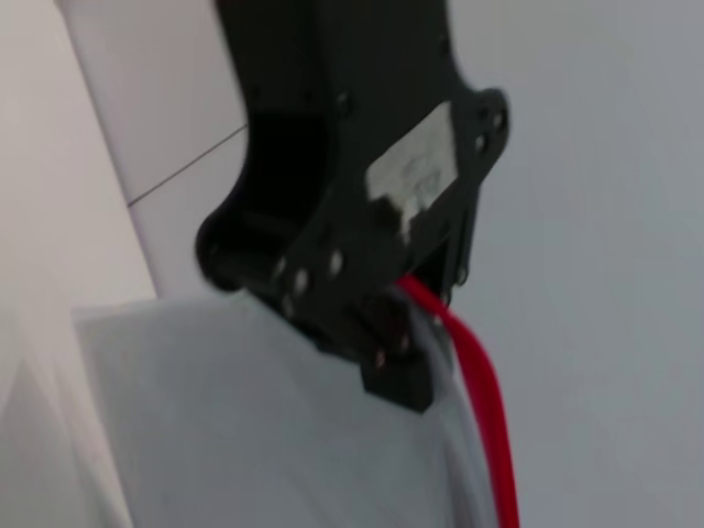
[request] Compare the depth of the spot at pixel (460, 123) and the spot at pixel (155, 88). Which is farther?
[reply] The spot at pixel (155, 88).
[request] Please determine how far apart the spot at pixel (84, 132) and the spot at pixel (460, 123) are.
[reply] 481 millimetres.
[request] Roughly how much farther back than the spot at pixel (633, 168) is the spot at pixel (84, 132)?
[reply] 167 millimetres.
[request] What's the camera's distance to the spot at pixel (617, 352)?
[reply] 370 millimetres.
[request] At what distance from the camera does the spot at pixel (275, 114) appear?
[reply] 139 millimetres.
